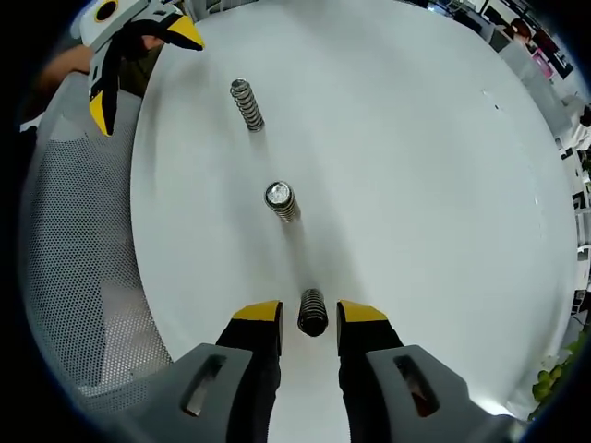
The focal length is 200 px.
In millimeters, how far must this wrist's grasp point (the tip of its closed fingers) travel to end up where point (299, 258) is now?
40

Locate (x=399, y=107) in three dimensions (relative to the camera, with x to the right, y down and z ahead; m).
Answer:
(0.108, -0.125, 0.175)

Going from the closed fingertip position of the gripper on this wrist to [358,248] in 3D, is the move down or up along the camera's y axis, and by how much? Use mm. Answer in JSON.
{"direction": "up", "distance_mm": 38}

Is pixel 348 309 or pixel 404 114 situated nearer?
pixel 348 309

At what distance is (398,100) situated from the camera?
0.580 feet

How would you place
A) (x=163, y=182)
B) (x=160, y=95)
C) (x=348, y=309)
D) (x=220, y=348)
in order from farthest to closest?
(x=160, y=95)
(x=163, y=182)
(x=348, y=309)
(x=220, y=348)

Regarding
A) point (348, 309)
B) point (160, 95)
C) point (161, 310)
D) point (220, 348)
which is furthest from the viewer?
point (160, 95)

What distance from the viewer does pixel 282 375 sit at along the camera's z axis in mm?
132

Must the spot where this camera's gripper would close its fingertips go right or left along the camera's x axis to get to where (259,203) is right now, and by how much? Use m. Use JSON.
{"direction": "left", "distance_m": 0.040}

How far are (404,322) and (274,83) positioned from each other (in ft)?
0.909

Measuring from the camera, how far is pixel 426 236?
5.93 inches

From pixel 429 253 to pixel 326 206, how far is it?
0.104 m

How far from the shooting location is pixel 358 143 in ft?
0.546

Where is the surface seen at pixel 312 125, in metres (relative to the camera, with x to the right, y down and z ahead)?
(0.009, -0.089, 0.171)

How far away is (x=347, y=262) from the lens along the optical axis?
0.149m

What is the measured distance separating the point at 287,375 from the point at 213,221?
0.153 metres

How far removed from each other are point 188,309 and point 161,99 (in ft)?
0.937

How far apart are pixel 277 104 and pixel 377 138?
0.348 ft

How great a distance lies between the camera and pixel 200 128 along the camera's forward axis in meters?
0.175

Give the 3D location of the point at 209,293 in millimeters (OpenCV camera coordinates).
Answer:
(-81, 65, 147)

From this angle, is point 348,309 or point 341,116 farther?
point 341,116

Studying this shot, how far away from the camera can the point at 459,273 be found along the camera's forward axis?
0.470 ft

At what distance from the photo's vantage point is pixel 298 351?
0.449ft

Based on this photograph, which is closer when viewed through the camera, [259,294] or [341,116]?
[259,294]

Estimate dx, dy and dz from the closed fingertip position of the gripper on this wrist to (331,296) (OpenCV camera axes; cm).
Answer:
(1.8, 0.0, 1.9)

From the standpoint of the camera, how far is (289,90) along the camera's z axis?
0.590 feet

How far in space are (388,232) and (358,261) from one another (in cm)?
3.5
